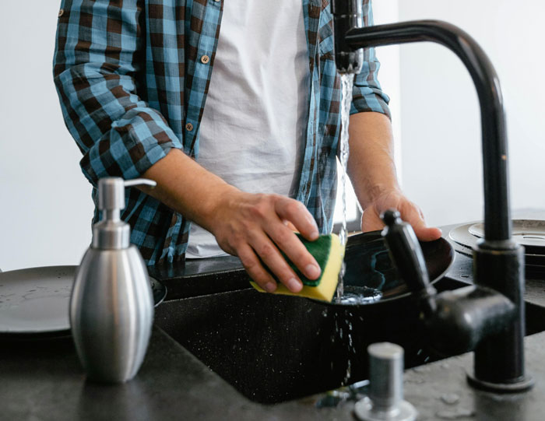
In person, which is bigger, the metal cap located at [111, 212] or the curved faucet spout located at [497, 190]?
curved faucet spout
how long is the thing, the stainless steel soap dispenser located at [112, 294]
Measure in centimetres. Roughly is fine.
18
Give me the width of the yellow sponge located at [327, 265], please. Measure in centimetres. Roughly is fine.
7
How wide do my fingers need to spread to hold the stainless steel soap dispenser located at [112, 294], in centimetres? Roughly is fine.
7
